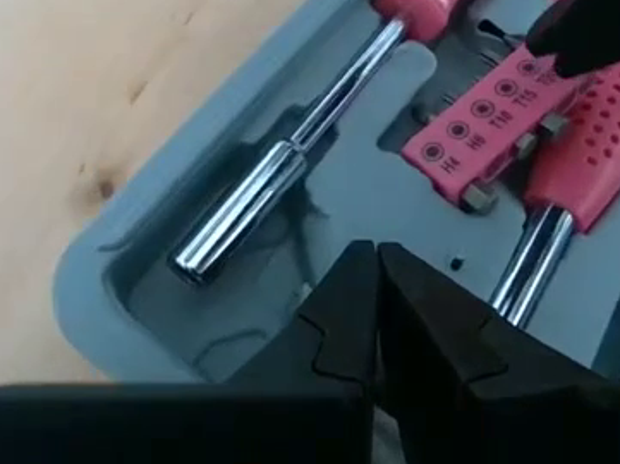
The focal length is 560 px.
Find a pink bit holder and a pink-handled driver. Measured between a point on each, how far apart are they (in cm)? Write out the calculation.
Pink bit holder: at (480, 128), depth: about 12.7 cm
Pink-handled driver: at (334, 102), depth: about 12.2 cm
Gap in the image plane: about 3.4 cm
Depth gap = 12.7 - 12.2 = 0.5 cm
Distance = sqrt(gap in the image plane^2 + depth gap^2) = sqrt(3.4^2 + 0.5^2) = 3.4 cm
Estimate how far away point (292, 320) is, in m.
0.073
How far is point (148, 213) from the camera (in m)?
0.102
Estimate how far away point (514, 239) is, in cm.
12.6
